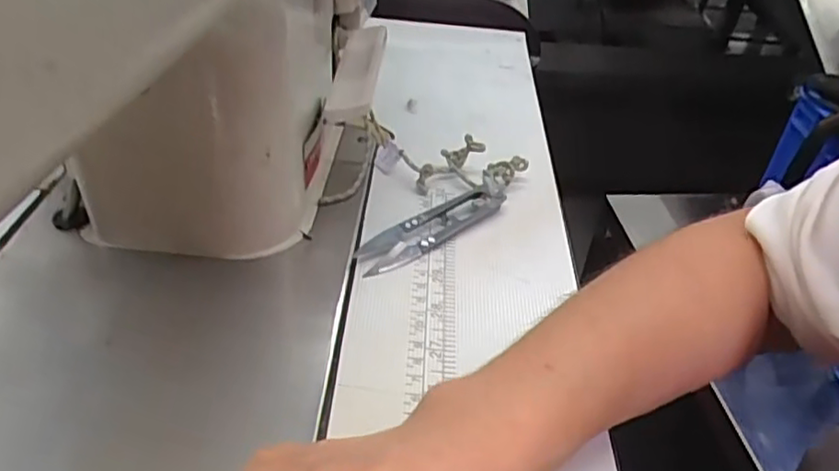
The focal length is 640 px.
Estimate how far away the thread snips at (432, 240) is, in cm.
36.7
